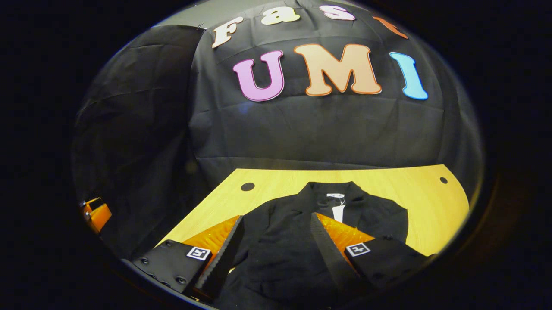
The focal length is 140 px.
Give me the range from the camera to the spot at 253,227. I need it in cm. Answer: 34.3cm.
How far does the spot at 293,168 lie from the point of view of this shot (cm)? Answer: 80.6cm.
How far apart, point to point, are the table at 387,181 and the spot at 347,165 (cm)? Answer: 26.9cm.
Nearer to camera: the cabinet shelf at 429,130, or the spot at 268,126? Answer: Not in frame.
